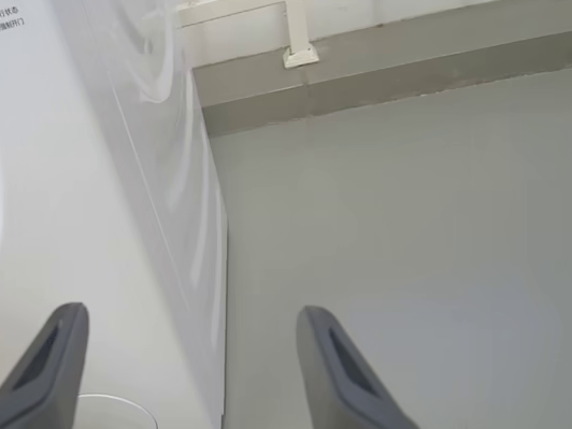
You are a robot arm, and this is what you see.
How far is the spot at (x=29, y=387) away from the spot at (x=32, y=297)? In cm, please. Return JSON.
Answer: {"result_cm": 34.5}
The spot at (x=32, y=297) and the spot at (x=351, y=26): which is further from the camera? Return JSON.
Answer: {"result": "spot at (x=351, y=26)"}
Give the range difference of the spot at (x=370, y=59) relative to the spot at (x=77, y=120). In cm, please. Return JSON.
Answer: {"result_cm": 81.4}
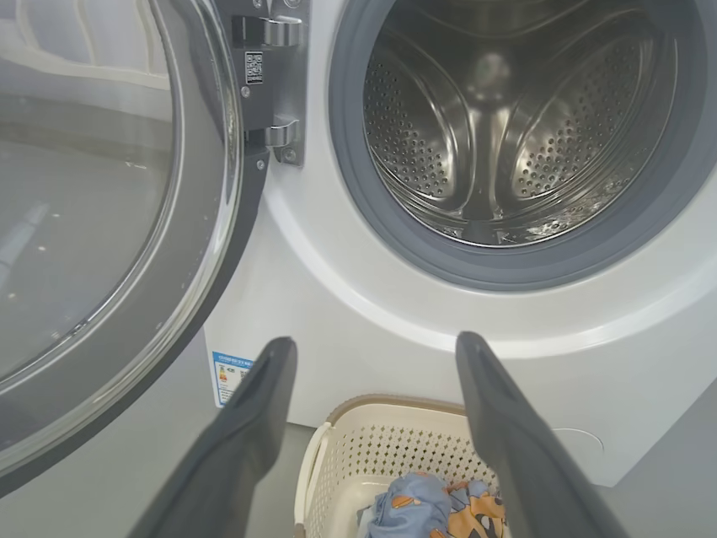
How far is the spot at (x=687, y=215) away from the spot at (x=421, y=316)? In cm, please. Return JSON.
Answer: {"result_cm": 26.7}
The spot at (x=181, y=424) and the spot at (x=421, y=316): which is further from the camera? Return JSON.
Answer: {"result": "spot at (x=181, y=424)"}
Give the range difference of the spot at (x=641, y=403) relative to the spot at (x=687, y=215). In cm, please. Return JSON.
Answer: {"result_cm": 10.2}
